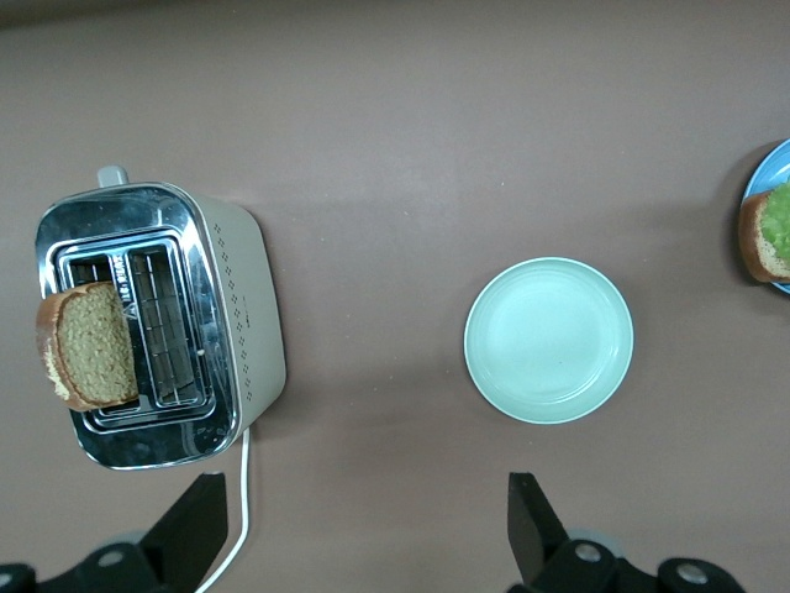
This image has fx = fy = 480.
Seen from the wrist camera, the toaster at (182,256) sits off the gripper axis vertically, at 79 millimeters up.
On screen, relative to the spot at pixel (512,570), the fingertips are higher.
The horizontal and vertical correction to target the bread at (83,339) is 249 millimeters left and 12 millimeters up.
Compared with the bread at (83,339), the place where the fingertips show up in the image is lower.
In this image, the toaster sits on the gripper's left.
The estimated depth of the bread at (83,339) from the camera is 388 millimeters.
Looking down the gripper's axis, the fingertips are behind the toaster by 250 millimeters.
